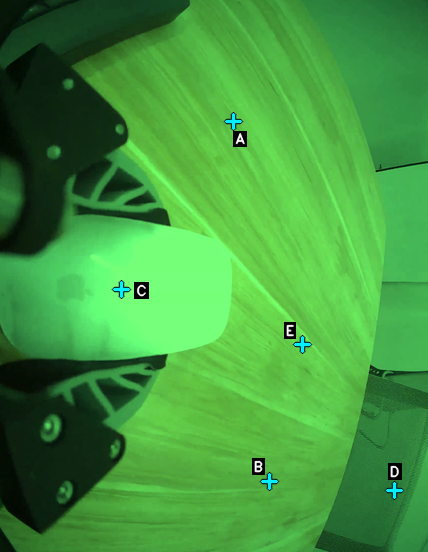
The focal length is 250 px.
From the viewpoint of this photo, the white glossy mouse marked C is 3.7 inches away.
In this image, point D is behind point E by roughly 5.9 inches.
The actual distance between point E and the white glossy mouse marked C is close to 9.2 inches.
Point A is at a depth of 7.5 inches.
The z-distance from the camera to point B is 9.0 inches.
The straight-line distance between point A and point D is 31.1 inches.
